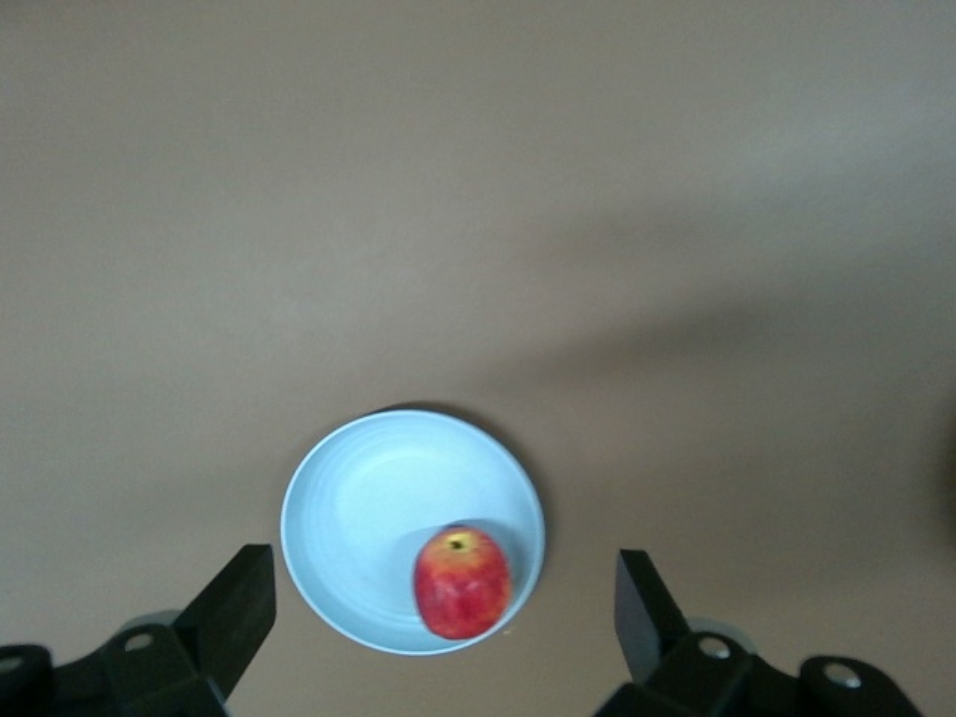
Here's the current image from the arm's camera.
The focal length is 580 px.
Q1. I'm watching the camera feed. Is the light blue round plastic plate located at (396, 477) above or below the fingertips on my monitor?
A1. above

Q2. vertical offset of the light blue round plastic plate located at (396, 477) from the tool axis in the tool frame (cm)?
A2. down 4.9

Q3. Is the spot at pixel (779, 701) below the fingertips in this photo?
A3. yes

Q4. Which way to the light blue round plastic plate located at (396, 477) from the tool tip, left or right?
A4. left

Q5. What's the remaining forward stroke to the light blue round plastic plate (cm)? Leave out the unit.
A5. 28.0

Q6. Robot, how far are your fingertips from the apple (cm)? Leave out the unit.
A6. 24.8

